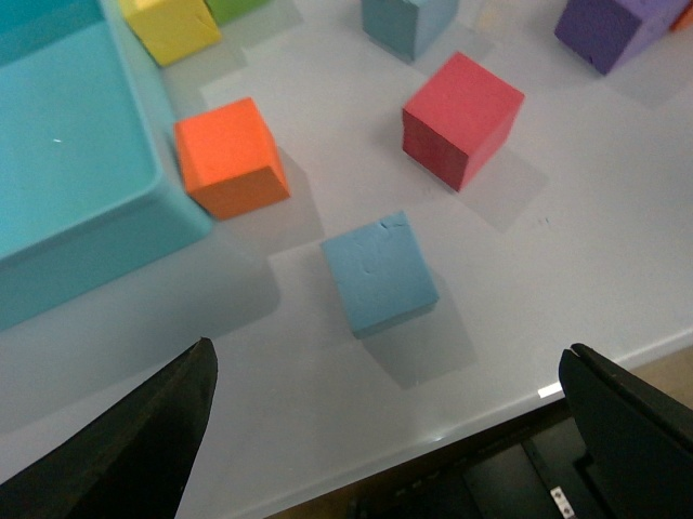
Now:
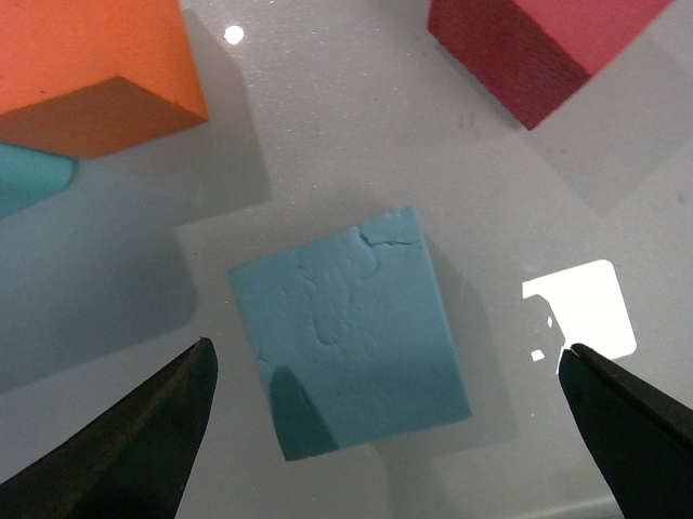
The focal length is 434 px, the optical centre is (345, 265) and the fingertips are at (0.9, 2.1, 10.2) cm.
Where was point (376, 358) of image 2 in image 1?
[392, 276]
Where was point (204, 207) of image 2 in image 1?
[286, 243]
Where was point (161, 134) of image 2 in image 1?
[265, 205]
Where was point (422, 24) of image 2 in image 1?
[400, 147]
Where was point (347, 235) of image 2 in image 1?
[375, 224]
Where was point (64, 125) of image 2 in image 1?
[230, 193]
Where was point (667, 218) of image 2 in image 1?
[535, 231]
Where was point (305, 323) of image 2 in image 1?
[358, 264]
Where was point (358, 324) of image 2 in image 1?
[383, 262]
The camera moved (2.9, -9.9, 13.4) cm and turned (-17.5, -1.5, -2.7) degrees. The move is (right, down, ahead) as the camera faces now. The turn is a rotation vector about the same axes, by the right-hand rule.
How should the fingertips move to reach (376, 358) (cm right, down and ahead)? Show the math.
Match in image 1: (392, 276)
Lens distortion: small
With the camera's turn undone = (392, 276) rotated by (17.5, 1.5, 2.7) degrees = (408, 143)
Shift in y = 143 − 358 = -215 px
Pixels from centre = 143 − 265 = -122 px
Depth = (focal length × move down − pixels from centre × move ahead) ÷ shift = (434 × (-9.9) − (-122) × 13.4) ÷ (-215) = (-4296.6 − (-1634.8)) ÷ (-215) = -2661.8 ÷ (-215) = 12.4 cm
Right of the camera = (x − centre x) × depth ÷ focal length = (376 − 345) × 12.4 ÷ 434 = 0.9 cm
Down from the camera = (y − centre y) × depth ÷ focal length = (358 − 265) × 12.4 ÷ 434 = 2.7 cm
From the fingertips = (right, down, depth) − fingertips = (0.9, 2.7, 12.4) − (0.9, 2.1, 10.2) = (0.0, 0.6, 2.2) cm
Between the fingers? no
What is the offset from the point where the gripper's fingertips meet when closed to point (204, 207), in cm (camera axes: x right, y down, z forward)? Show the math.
Match in image 1: (286, 243)
Lens distortion: small
With the camera's turn undone = (286, 243) rotated by (17.5, 1.5, 2.7) degrees = (299, 101)
Shift in y = 101 − 207 = -106 px
Pixels from centre = 101 − 265 = -164 px
Depth = (focal length × move down − pixels from centre × move ahead) ÷ shift = (434 × (-9.9) − (-164) × 13.4) ÷ (-106) = (-4296.6 − (-2197.6)) ÷ (-106) = -2099 ÷ (-106) = 19.8 cm
Right of the camera = (x − centre x) × depth ÷ focal length = (204 − 345) × 19.8 ÷ 434 = -6.4 cm
Down from the camera = (y − centre y) × depth ÷ focal length = (207 − 265) × 19.8 ÷ 434 = -2.6 cm
From the fingertips = (right, down, depth) − fingertips = (-6.4, -2.6, 19.8) − (0.9, 2.1, 10.2) = (-7.3, -4.7, 9.6) cm
Between the fingers? no
